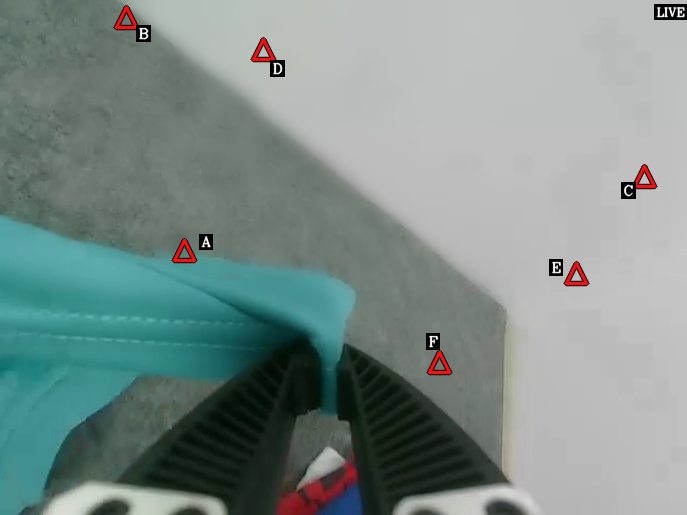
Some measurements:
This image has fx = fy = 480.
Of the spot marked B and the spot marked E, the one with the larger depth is the spot marked E.
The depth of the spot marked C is 41.4 cm.
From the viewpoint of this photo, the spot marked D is 38.1 cm away.
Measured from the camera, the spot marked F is 50.6 cm away.
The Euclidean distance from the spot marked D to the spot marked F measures 34.2 cm.
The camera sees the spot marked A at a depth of 34.0 cm.
